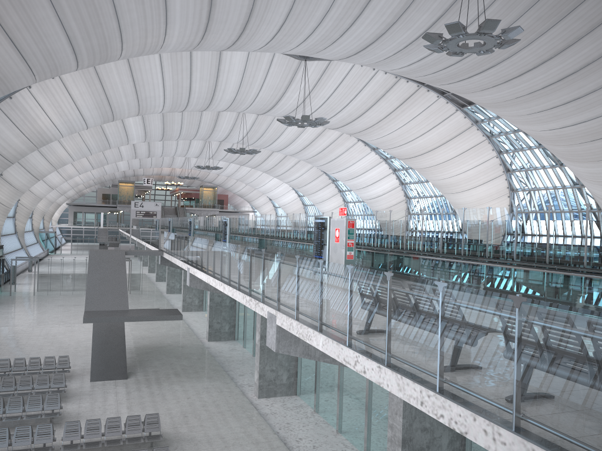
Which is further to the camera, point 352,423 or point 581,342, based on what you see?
point 352,423

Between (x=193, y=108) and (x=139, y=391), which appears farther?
(x=193, y=108)

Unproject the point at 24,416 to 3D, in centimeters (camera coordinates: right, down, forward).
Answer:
(-846, 586, 1597)

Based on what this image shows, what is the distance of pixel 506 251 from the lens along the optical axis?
12.7 metres

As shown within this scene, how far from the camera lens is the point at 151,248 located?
108 feet

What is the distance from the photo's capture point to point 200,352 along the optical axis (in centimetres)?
2623

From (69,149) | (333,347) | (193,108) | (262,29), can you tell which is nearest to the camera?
(333,347)

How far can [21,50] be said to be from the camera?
2154 cm

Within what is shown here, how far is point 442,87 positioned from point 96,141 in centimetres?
3750

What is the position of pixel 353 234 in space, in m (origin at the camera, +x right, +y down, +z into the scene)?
(1.50, 0.26, 14.88)

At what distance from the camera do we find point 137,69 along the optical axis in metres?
37.1

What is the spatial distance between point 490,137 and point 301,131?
74.4 ft

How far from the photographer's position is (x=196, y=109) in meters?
45.8

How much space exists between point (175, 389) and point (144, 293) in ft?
91.7

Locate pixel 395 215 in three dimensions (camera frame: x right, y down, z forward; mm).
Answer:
(3199, -327, 17567)

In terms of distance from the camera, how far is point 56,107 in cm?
3707

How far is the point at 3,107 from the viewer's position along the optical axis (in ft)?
114

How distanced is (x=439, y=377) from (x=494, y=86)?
32142mm

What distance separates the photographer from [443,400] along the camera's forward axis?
4871 mm

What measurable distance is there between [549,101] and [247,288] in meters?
29.3

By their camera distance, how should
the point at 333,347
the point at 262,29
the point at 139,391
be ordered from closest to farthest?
1. the point at 333,347
2. the point at 139,391
3. the point at 262,29

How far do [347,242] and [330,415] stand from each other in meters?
6.48

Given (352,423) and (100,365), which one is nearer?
(352,423)
